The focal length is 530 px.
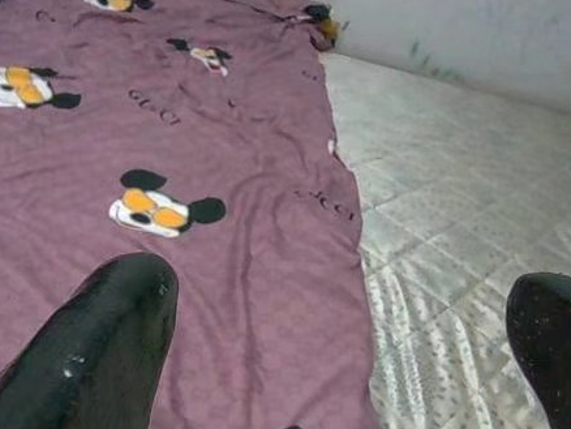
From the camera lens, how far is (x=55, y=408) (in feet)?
0.192

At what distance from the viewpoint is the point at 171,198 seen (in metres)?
0.652

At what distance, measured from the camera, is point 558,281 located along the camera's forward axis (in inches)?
3.38

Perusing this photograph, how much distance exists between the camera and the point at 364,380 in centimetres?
47.0

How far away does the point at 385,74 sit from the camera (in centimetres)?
126.2

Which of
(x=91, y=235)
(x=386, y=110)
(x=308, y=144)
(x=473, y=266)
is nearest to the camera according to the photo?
(x=91, y=235)

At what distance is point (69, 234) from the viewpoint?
56.3cm

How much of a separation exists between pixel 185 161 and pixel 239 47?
427mm

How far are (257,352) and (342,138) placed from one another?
21.02 inches

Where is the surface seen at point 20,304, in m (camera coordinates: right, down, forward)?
(-0.234, 0.080, 0.475)

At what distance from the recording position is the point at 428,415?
1.627ft

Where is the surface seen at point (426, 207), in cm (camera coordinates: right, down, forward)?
(22.0, -1.0, 81.3)

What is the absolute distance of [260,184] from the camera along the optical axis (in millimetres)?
712

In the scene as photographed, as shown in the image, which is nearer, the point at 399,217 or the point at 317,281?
the point at 317,281

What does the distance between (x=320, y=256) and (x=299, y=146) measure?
24.8 centimetres

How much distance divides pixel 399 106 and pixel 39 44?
0.677 m

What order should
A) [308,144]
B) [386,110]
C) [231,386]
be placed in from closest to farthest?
[231,386]
[308,144]
[386,110]

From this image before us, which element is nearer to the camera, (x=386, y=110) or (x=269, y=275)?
(x=269, y=275)

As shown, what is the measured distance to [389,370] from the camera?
0.530m

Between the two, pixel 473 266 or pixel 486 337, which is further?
pixel 473 266

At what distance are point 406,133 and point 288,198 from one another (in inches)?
16.18

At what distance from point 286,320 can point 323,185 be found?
0.908ft

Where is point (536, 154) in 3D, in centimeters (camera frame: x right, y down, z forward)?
(53.2, -12.7, 110.3)
